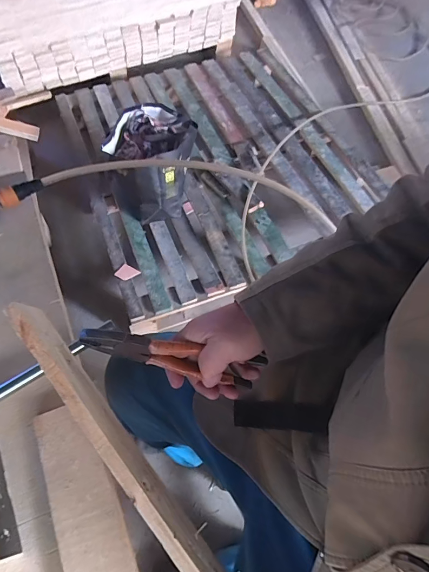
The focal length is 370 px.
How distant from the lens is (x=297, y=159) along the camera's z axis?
55.20 inches

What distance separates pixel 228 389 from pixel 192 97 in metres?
1.422

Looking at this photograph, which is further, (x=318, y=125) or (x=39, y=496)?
(x=318, y=125)

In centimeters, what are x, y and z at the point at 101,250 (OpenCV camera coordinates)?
(-41.0, -12.1, 130.8)

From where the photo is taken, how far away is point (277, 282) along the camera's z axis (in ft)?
1.217

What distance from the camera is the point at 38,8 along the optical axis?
1.306 m

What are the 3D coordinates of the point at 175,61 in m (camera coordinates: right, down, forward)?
(-0.176, -0.940, 1.652)

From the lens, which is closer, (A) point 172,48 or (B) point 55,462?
(B) point 55,462

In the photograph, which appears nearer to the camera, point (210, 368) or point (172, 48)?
point (210, 368)

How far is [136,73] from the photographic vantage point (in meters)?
1.603

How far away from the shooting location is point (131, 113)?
116.4 cm

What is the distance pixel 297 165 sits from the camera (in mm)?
1378

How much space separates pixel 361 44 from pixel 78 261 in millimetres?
1651

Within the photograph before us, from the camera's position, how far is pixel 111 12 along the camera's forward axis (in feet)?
4.611

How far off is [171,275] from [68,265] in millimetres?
419

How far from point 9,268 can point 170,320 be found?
2.323 feet

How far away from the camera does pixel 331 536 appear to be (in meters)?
0.233

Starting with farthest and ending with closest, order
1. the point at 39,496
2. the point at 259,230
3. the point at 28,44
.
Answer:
the point at 28,44 > the point at 259,230 > the point at 39,496

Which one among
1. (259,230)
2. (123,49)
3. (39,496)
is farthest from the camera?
(123,49)

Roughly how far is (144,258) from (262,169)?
52.4 cm

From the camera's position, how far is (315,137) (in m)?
1.436

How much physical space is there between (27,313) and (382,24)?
7.360ft

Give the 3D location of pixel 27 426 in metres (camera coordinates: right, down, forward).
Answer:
(-0.203, 0.153, 0.366)
